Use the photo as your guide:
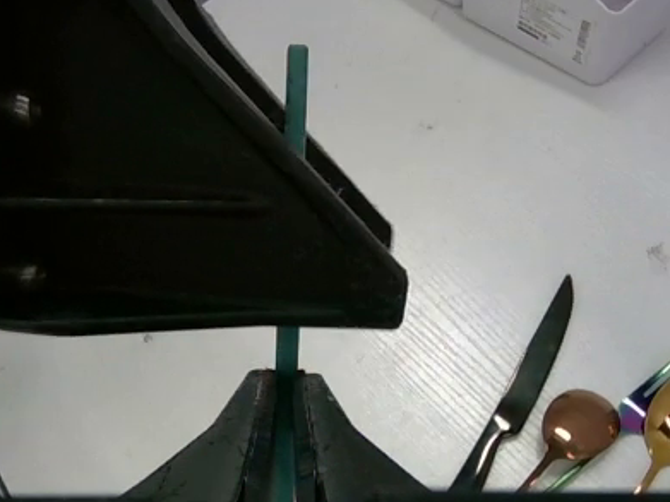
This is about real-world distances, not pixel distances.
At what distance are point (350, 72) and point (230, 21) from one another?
5.81 inches

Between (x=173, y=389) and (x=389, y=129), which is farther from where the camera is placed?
(x=389, y=129)

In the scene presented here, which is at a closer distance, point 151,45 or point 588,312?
point 151,45

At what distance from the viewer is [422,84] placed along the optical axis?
57.6cm

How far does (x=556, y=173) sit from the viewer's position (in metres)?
0.508

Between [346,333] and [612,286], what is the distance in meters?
0.176

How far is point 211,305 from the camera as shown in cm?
12.3

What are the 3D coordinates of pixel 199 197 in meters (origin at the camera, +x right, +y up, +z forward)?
(-0.024, 0.009, 0.117)

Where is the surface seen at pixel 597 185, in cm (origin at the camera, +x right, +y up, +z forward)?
(18.5, 4.6, 49.7)

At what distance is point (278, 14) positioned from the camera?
25.76 inches

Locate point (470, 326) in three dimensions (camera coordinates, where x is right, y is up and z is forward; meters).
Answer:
(0.089, -0.050, 0.452)

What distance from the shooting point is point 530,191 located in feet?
1.650

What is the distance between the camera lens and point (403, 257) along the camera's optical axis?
1.603 ft

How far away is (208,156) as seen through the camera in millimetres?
116

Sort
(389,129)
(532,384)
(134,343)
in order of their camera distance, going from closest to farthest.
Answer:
(532,384)
(134,343)
(389,129)

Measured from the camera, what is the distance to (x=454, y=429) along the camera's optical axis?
41.6cm

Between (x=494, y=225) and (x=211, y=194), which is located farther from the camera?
(x=494, y=225)

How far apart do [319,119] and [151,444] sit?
0.972 feet

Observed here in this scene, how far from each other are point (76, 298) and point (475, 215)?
1.340ft

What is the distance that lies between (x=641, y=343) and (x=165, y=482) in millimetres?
409

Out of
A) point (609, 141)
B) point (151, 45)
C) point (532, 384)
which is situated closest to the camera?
point (151, 45)

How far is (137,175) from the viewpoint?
0.376ft
